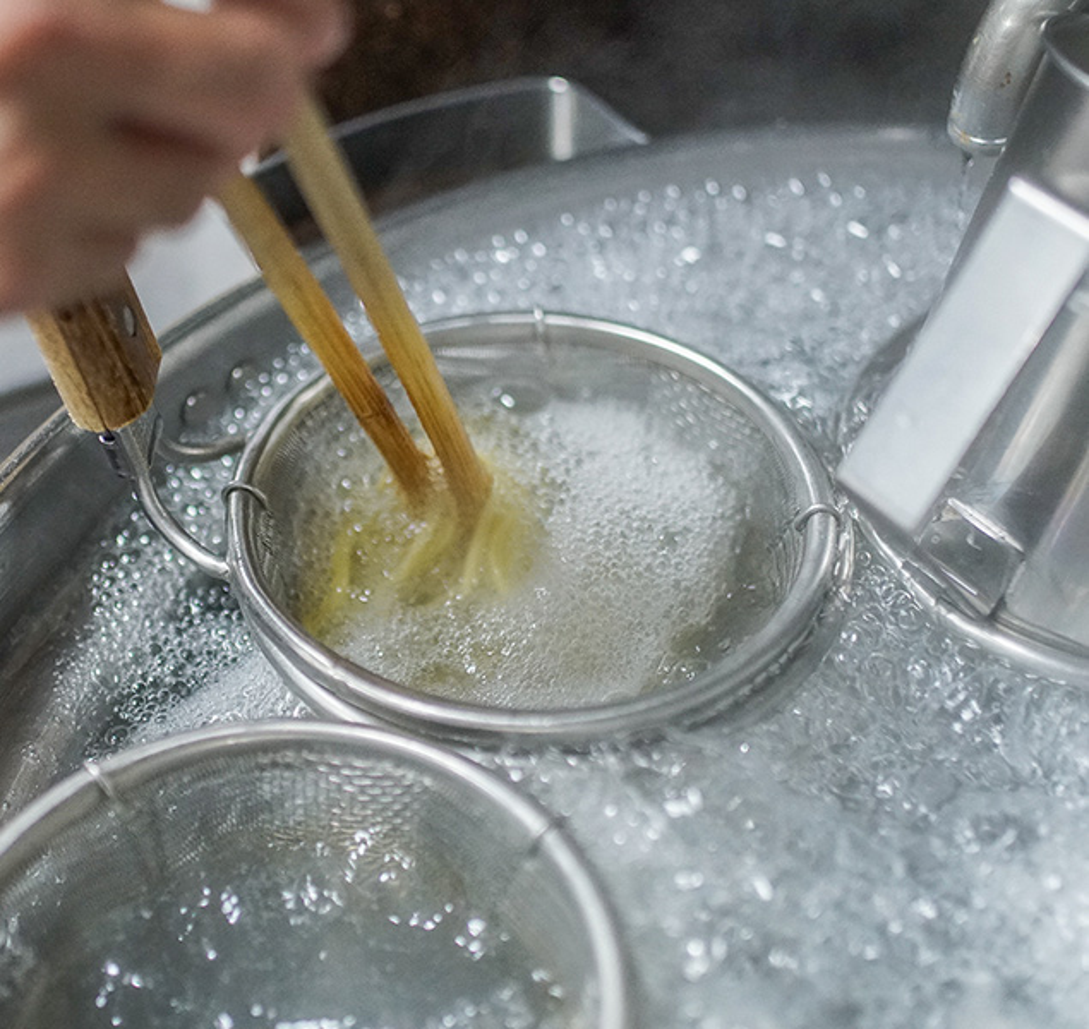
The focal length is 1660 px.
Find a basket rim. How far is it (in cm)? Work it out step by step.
Position in the image: (587, 721)
Edge pixels: (252, 623), (849, 525)
Apparent size = sqrt((849 - 252)^2 + (623 - 525)^2) = 605 px
True size ≈ 14.4 cm
Distance from the camera = focal length * true size / apparent size = 1660 * 14.4 / 605 = 39.5 cm
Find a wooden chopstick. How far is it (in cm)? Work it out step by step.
Position in the image: (385, 299)
Edge pixels: (295, 117), (481, 508)
Apparent size = sqrt((481 - 295)^2 + (508 - 117)^2) = 433 px
True size ≈ 9.7 cm
Distance from the camera = focal length * true size / apparent size = 1660 * 9.7 / 433 = 37.2 cm
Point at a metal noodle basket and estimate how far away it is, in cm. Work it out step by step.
Position in the image: (655, 477)
Edge pixels: (167, 534), (841, 523)
Apparent size = sqrt((841 - 167)^2 + (534 - 523)^2) = 674 px
True size ≈ 17.7 cm
Distance from the camera = focal length * true size / apparent size = 1660 * 17.7 / 674 = 43.6 cm
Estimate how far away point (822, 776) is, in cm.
38.3
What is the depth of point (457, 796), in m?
0.37
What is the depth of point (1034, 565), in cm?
38.7
